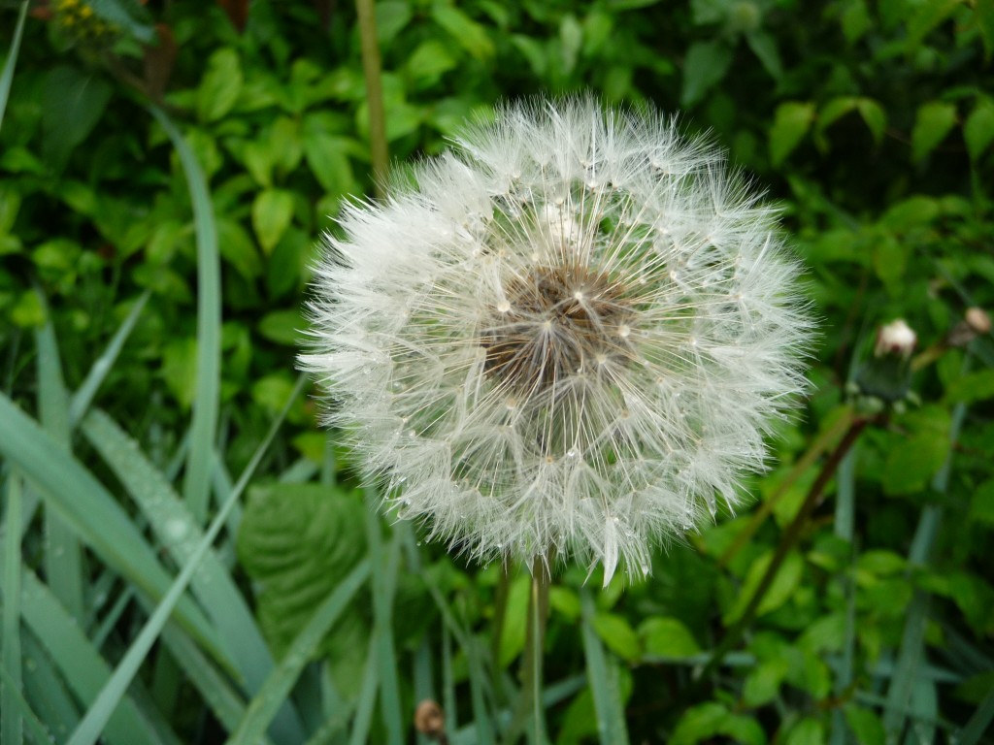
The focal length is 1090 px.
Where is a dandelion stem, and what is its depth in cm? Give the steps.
Pixel: (785, 543)
Edges: (700, 683), (863, 416)
Size in the image = √((863 − 700)² + (683 − 416)²) = 313 px
Actual size ≈ 4.7 cm
Depth = focal length × actual size ÷ size in the image = 1090 × 4.7 ÷ 313 = 16.4 cm
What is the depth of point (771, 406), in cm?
13.5
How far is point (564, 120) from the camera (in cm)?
14.6
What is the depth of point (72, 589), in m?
0.167
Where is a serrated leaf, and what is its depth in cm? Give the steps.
Pixel: (300, 557)
Edges: (298, 484), (326, 651)
Size in the image = √((326 − 298)² + (651 − 484)²) = 169 px
Actual size ≈ 2.7 cm
Depth = focal length × actual size ÷ size in the image = 1090 × 2.7 ÷ 169 = 17.4 cm
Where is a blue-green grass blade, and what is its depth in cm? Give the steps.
Pixel: (203, 327)
Edges: (161, 110), (203, 524)
Size in the image = √((203 − 161)² + (524 − 110)²) = 416 px
Actual size ≈ 6.6 cm
Depth = focal length × actual size ÷ size in the image = 1090 × 6.6 ÷ 416 = 17.3 cm
